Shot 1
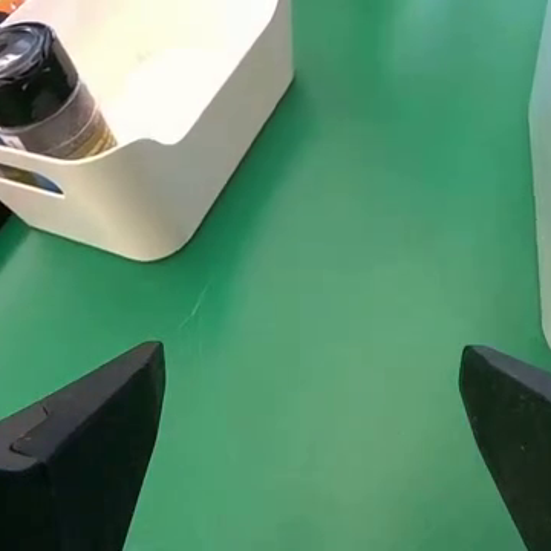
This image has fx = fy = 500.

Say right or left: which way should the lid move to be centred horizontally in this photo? right
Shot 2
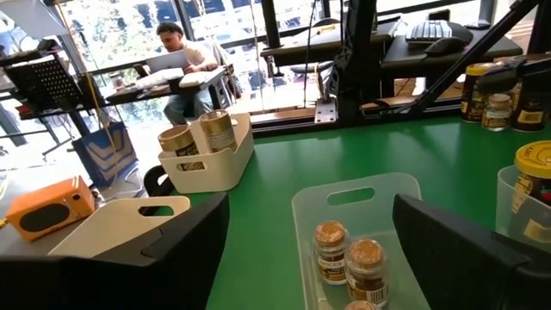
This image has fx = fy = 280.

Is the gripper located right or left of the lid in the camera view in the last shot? left
